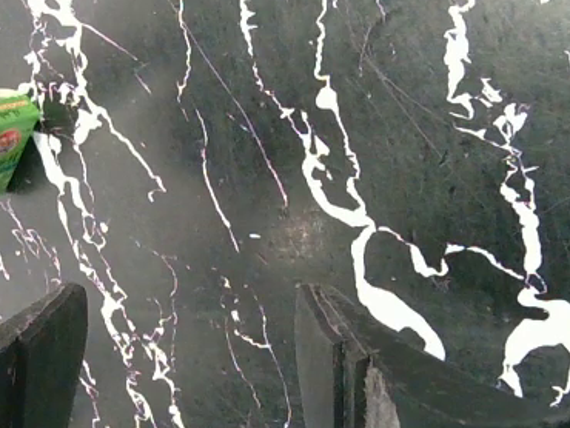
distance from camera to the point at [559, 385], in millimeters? I'd estimate 179 mm.
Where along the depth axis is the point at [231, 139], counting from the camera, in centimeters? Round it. Around 21 cm.
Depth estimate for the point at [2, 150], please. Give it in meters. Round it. Its depth is about 0.25 m.
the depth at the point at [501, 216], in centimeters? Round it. About 17 cm from the camera.
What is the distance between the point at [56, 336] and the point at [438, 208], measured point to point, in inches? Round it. approx 5 in
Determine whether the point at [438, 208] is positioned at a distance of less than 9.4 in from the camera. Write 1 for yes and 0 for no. 1
